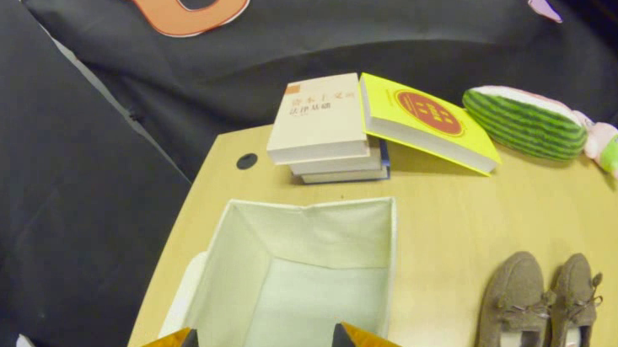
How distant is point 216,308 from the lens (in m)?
0.26

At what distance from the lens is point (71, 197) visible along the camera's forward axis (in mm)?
557

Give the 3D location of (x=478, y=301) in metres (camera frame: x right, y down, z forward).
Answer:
(0.241, 0.176, 0.284)

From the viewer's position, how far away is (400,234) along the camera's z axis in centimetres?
40.6

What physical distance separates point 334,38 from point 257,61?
0.20 metres

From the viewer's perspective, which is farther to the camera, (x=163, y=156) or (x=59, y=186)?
(x=163, y=156)

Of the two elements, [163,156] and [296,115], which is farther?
[163,156]

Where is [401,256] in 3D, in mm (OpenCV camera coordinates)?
(140, 132, 374)

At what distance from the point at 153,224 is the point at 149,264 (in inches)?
6.22

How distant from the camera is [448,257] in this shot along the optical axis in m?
0.35

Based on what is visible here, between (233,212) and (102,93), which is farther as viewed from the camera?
(102,93)

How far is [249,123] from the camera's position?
2.636ft

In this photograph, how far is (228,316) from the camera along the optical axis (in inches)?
10.91

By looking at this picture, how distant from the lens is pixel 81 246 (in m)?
0.56

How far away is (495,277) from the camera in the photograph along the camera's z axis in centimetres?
30.2

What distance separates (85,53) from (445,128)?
3.165 feet

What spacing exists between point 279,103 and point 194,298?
63.9cm
